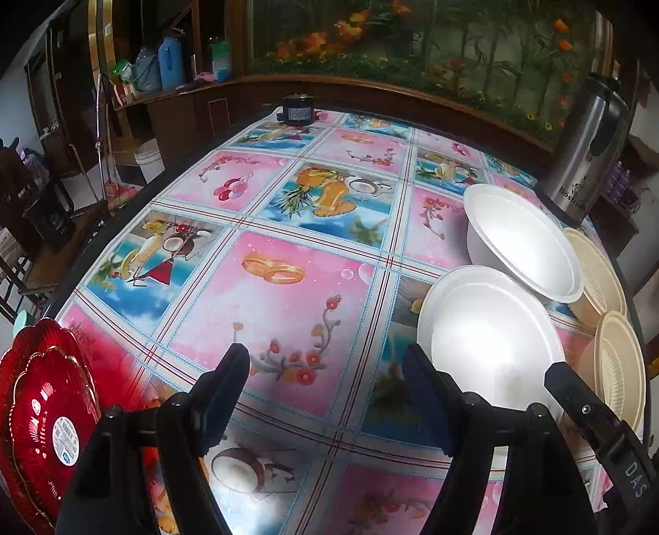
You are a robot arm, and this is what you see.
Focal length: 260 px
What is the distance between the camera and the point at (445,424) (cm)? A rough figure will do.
7 cm.
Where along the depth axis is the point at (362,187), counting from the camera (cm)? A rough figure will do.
29 cm.
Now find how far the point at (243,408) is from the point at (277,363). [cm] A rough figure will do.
4 cm.
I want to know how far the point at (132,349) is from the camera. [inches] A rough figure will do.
6 in.
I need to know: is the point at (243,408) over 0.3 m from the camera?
No.
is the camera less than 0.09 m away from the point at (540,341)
No.
